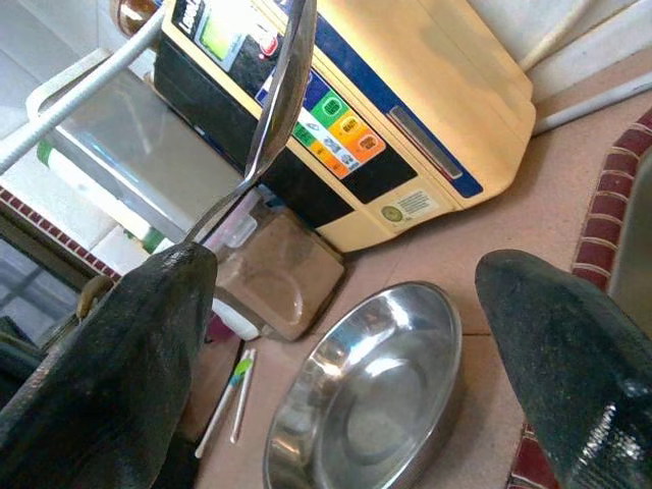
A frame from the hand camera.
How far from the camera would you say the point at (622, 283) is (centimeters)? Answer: approx. 21.5 centimeters
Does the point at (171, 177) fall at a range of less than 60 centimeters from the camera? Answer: yes
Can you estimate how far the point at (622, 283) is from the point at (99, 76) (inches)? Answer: approx. 16.3 inches
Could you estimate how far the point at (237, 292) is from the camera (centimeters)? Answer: approx. 40.9 centimeters
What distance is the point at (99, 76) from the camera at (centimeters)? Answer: approx. 35.0 centimeters
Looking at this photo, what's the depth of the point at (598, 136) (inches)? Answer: approx. 11.1 inches
